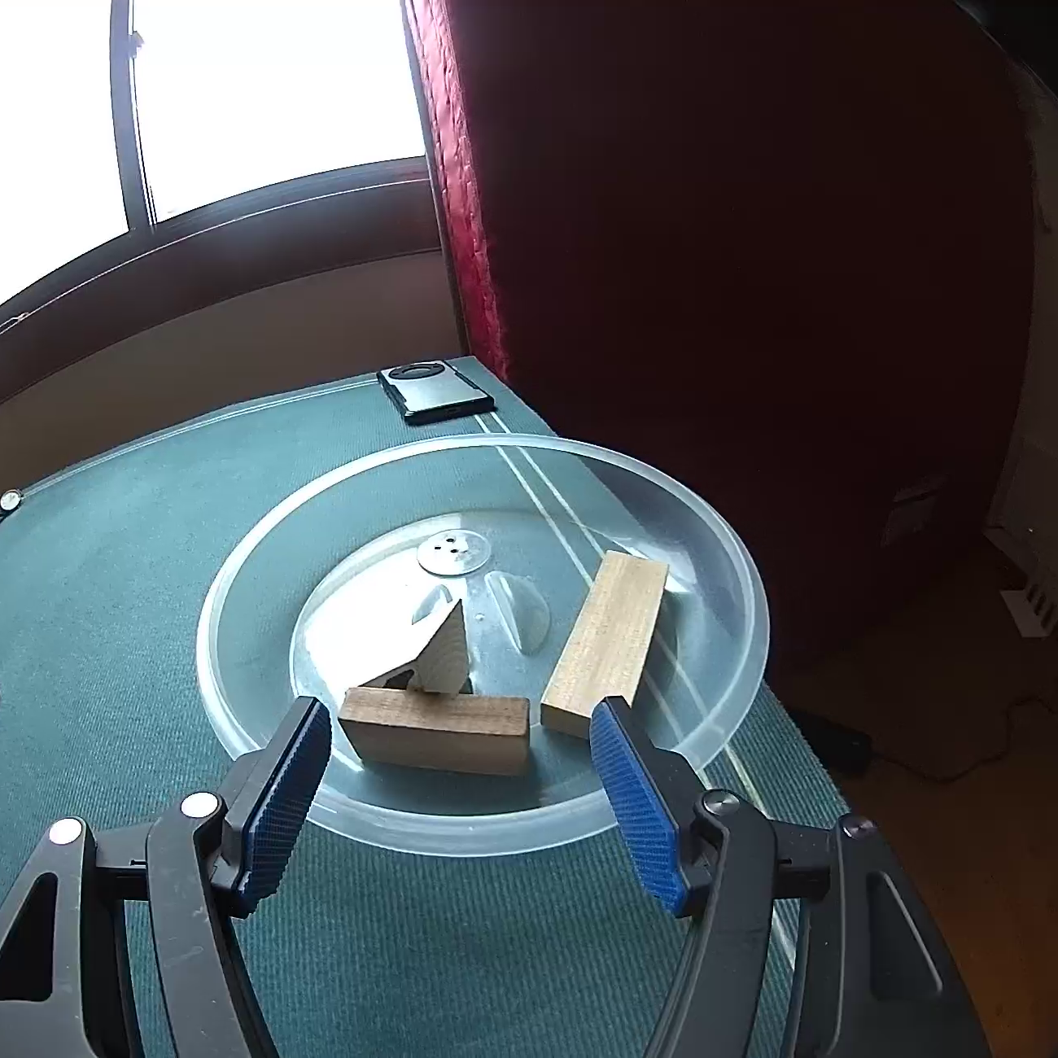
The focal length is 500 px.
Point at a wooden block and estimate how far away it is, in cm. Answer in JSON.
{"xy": [603, 659], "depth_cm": 17.4}
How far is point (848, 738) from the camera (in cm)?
72.8
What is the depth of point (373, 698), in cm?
15.5
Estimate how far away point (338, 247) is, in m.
0.566
